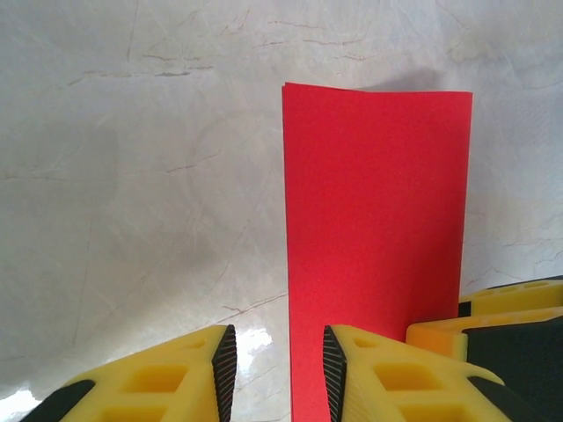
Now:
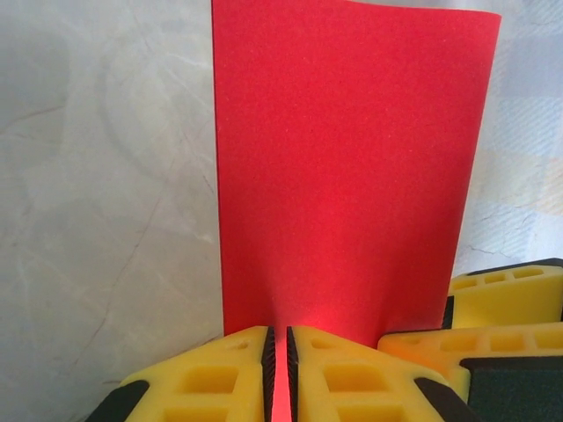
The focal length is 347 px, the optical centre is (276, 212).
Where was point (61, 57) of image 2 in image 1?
[220, 132]
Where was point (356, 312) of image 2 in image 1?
[383, 298]
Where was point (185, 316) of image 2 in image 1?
[267, 275]
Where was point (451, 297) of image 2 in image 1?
[469, 301]
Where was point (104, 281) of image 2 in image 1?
[228, 245]
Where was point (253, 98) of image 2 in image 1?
[309, 149]
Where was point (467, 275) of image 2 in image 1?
[486, 288]
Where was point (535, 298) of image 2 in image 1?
[536, 299]
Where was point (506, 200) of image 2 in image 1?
[529, 232]
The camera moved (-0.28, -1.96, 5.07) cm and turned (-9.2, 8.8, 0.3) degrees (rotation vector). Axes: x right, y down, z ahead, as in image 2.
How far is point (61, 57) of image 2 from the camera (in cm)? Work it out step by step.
Match in image 1: (220, 132)
Lens distortion: small
With the camera's turn undone = (220, 132) rotated by (9.2, -8.8, -0.3) degrees = (158, 66)
Parallax in x = 158 - 61 = 97 px
Pixels from centre = 158 - 276 = -118 px
Depth = (focal length * move right - pixels from centre * move ahead) / parallax = (347 * (-0.28) - (-118) * 5.07) / 97 = (-97.16 - (-598.26)) / 97 = 501.1 / 97 = 5.2 cm
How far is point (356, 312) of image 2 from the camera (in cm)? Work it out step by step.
Match in image 1: (383, 298)
Lens distortion: small
With the camera's turn undone = (383, 298) rotated by (9.2, -8.8, -0.3) degrees = (325, 238)
Parallax in y = 238 - 312 = -74 px
Pixels from centre = 238 - 212 = 26 px
Depth = (focal length * move down - pixels from centre * move ahead) / parallax = (347 * (-1.96) - 26 * 5.07) / (-74) = (-680.12 - 131.82) / (-74) = -811.94 / (-74) = 11.0 cm
